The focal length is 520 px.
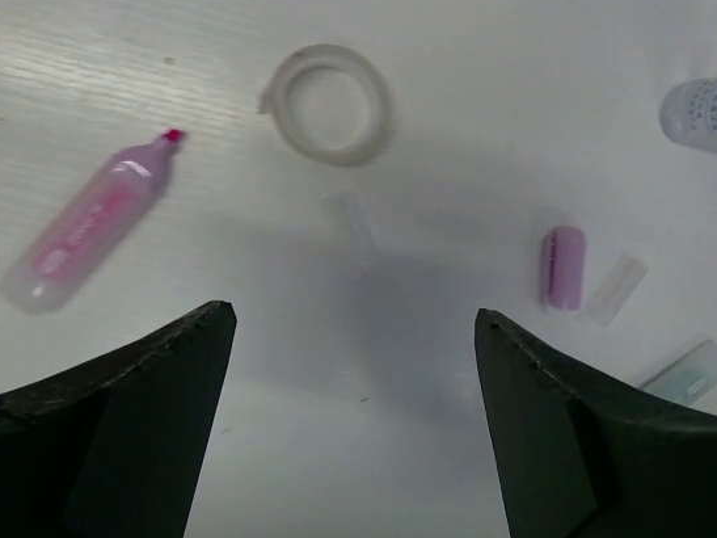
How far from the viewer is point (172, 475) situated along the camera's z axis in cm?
11.1

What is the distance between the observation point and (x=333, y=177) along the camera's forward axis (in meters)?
0.244

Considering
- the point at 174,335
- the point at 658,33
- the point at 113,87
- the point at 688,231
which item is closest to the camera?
the point at 174,335

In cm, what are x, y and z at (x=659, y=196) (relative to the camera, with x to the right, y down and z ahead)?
(16.3, -3.9, 27.1)

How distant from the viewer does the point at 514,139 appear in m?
0.252

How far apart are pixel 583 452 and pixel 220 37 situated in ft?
0.712

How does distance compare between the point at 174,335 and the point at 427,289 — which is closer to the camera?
the point at 174,335

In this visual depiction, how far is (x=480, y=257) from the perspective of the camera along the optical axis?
0.867ft

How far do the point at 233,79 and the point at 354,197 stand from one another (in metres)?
0.076

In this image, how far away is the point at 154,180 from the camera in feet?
0.741

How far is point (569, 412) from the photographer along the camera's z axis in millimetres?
78

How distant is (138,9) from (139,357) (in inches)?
6.98

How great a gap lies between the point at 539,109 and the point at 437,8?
7.0 centimetres

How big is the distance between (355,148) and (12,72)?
148mm

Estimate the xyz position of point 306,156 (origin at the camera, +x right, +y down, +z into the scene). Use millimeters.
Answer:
(-24, -52, 239)

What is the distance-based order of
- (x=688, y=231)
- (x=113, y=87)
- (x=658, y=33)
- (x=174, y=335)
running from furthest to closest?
(x=688, y=231)
(x=658, y=33)
(x=113, y=87)
(x=174, y=335)

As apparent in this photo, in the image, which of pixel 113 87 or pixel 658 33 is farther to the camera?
pixel 658 33

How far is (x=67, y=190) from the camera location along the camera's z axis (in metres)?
0.228

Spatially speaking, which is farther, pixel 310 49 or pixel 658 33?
pixel 658 33

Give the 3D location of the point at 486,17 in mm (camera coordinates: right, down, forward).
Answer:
(60, -118, 237)

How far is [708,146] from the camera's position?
0.880ft

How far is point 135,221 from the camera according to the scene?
23.5cm

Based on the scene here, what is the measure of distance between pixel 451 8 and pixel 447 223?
0.330ft
